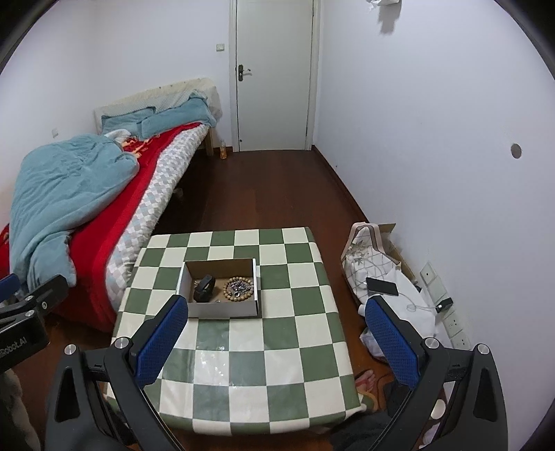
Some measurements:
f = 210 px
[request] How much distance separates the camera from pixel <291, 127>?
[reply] 214.6 cm.
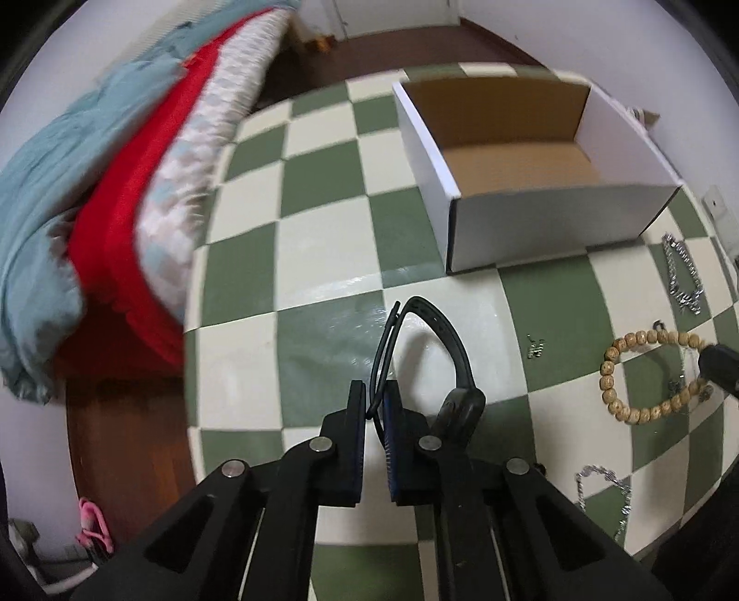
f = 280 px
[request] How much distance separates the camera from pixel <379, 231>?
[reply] 18.6 cm.
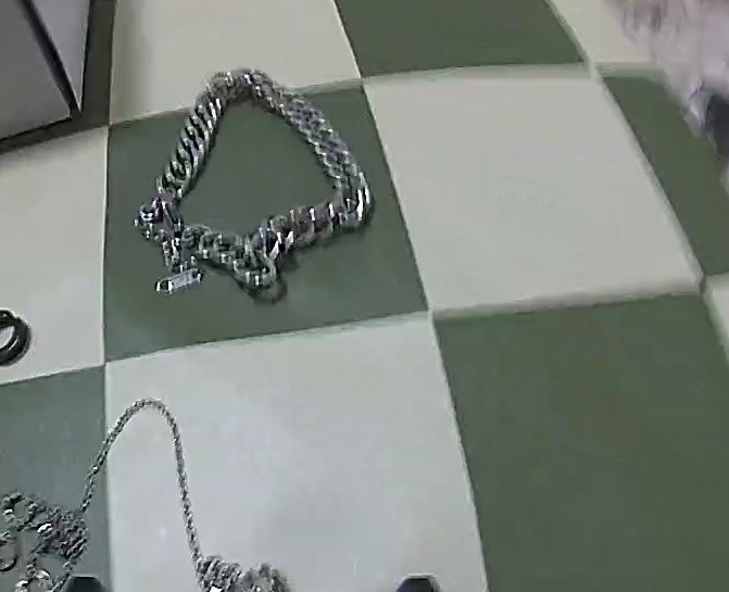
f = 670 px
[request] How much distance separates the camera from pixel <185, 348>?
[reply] 14.2 cm.
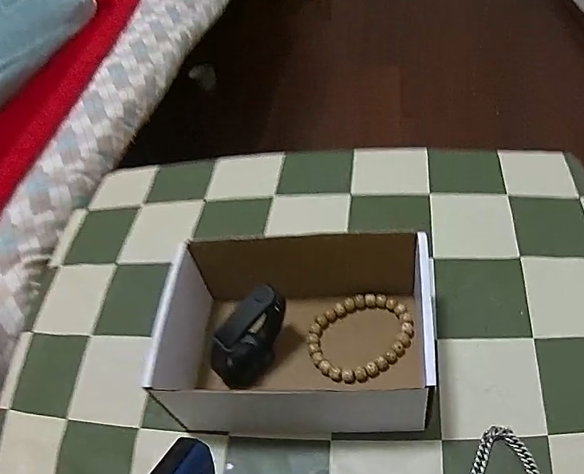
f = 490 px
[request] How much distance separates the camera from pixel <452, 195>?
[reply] 43.3 cm.
